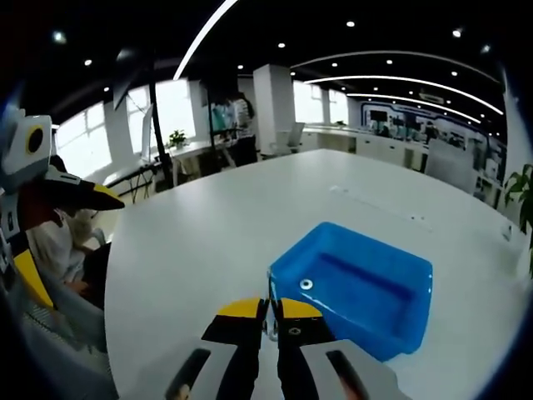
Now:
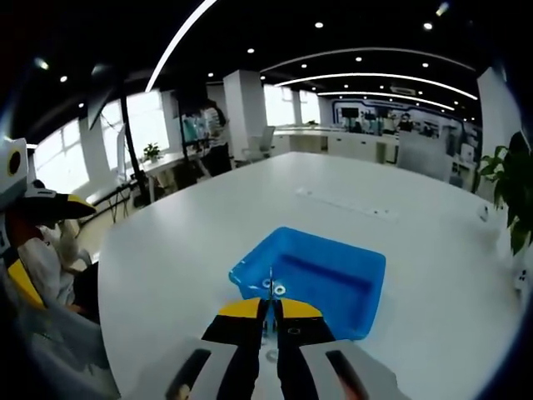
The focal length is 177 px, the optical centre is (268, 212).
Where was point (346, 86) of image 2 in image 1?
[375, 88]
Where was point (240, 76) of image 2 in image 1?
[270, 70]
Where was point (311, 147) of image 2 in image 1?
[339, 147]
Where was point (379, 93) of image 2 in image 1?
[408, 99]
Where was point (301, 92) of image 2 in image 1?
[331, 92]
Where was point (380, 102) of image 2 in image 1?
[408, 108]
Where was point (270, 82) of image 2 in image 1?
[300, 78]
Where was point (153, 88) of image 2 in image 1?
[182, 77]
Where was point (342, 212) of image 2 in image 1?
[380, 214]
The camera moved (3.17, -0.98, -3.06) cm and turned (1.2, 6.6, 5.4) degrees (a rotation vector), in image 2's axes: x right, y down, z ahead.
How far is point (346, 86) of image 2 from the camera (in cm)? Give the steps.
Same point in image 1: (375, 88)
Lens distortion: too large to triangulate
Estimated depth ≈ 422.0 cm
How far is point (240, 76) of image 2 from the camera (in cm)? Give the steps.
Same point in image 1: (270, 70)
Lens distortion: too large to triangulate
Estimated depth ≈ 278.2 cm
